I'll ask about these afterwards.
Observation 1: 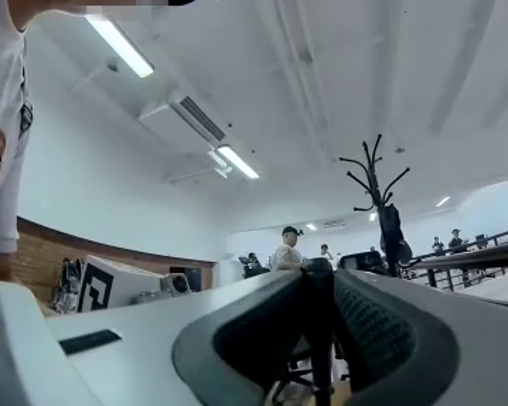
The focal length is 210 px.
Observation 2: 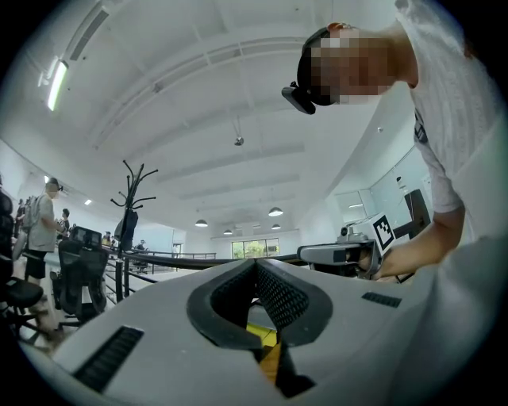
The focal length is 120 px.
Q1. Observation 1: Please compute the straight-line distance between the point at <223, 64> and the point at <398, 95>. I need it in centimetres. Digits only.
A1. 315

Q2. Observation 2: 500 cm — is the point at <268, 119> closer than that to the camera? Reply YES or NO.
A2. YES

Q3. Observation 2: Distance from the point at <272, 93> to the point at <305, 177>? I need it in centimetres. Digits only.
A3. 356

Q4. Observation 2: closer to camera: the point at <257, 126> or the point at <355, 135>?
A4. point at <355, 135>

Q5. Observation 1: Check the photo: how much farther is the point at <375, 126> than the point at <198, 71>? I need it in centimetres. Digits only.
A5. 100

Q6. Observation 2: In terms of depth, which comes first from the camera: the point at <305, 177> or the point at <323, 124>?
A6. point at <323, 124>

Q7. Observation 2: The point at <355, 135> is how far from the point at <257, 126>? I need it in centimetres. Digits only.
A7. 221

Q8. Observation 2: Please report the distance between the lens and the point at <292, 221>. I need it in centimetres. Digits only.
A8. 753

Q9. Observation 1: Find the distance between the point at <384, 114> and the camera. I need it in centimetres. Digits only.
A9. 351

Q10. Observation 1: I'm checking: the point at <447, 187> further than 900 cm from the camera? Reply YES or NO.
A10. NO

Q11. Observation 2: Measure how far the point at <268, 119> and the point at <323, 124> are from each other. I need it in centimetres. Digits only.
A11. 136

